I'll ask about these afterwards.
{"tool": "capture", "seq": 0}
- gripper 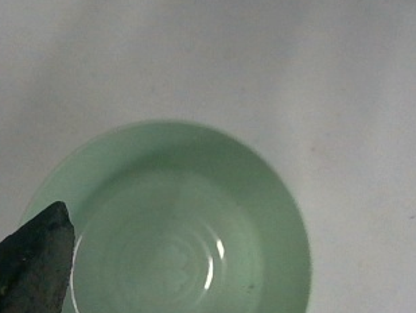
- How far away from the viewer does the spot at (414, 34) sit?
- Approximately 304 millimetres.
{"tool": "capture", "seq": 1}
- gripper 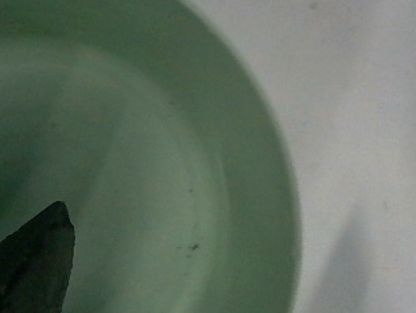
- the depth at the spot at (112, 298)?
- Approximately 141 millimetres.
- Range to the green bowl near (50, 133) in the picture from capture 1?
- Approximately 137 millimetres.
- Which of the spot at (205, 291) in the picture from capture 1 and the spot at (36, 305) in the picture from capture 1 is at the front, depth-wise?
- The spot at (36, 305) in the picture from capture 1.
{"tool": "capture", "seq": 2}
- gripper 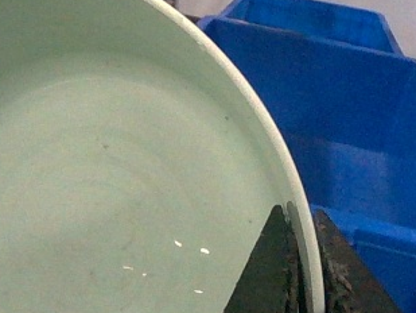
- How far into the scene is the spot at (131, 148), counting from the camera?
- Approximately 128 millimetres.
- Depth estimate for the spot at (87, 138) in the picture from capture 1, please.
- Approximately 139 millimetres.
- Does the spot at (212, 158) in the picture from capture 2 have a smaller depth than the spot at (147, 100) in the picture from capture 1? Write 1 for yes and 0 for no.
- 1
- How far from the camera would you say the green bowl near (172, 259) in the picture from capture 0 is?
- Approximately 250 millimetres.
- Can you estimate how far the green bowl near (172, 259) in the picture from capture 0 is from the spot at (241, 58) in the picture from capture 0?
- Approximately 110 millimetres.
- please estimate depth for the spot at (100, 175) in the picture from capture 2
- Approximately 132 millimetres.
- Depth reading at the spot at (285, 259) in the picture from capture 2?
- Approximately 81 millimetres.
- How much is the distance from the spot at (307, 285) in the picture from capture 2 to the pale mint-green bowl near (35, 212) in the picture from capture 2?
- Approximately 78 millimetres.
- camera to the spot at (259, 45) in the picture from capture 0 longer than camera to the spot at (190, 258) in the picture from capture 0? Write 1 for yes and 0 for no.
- 1
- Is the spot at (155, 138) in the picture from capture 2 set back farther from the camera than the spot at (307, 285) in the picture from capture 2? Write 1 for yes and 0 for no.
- 1
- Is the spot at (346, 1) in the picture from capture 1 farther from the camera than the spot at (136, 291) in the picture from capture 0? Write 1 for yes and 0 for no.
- 0
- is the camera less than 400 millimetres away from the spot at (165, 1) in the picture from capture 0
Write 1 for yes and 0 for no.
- 1
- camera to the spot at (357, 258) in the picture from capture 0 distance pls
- Approximately 265 millimetres.
